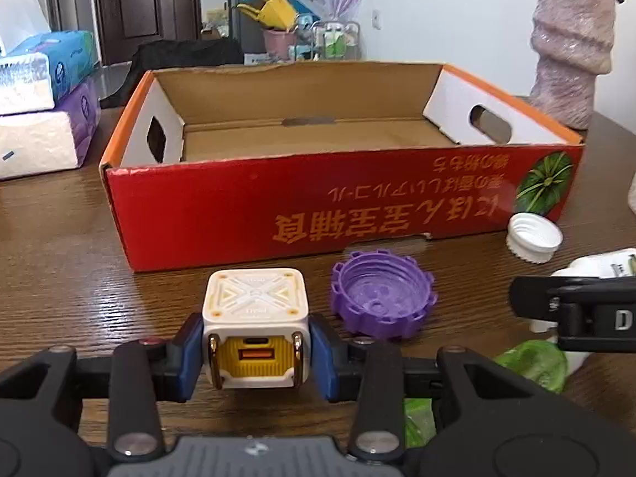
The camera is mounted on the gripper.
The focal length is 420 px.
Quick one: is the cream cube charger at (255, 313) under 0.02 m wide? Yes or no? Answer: No
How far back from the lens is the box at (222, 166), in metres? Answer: ~0.205 m
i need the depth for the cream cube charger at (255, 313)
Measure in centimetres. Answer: ~13.8 cm
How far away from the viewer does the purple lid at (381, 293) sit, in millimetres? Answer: ~199 mm
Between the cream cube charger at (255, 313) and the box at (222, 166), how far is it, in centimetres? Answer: ~9.1 cm
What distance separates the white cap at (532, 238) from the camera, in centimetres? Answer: ~23.3 cm
